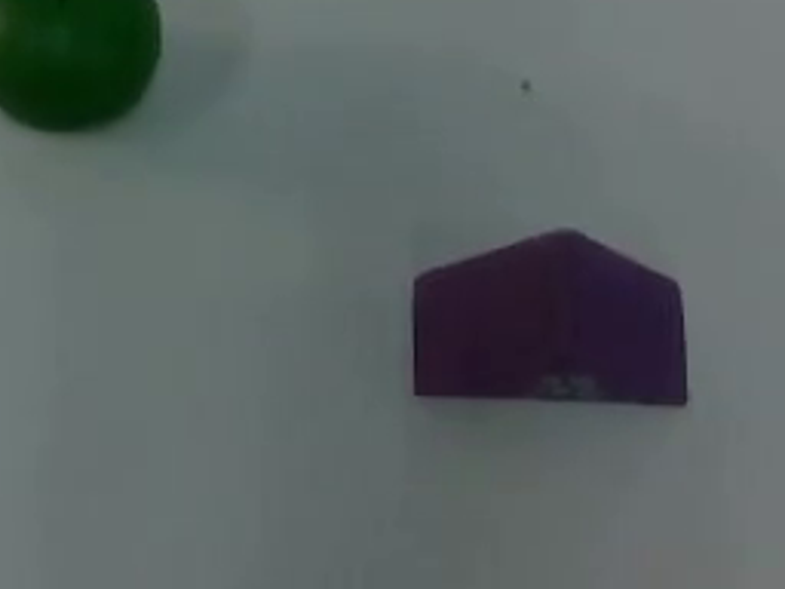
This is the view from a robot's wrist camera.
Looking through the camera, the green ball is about 410 millimeters away.
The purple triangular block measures 35 millimeters across.
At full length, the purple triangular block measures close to 58 millimeters.
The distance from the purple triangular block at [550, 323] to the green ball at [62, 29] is 123 millimeters.
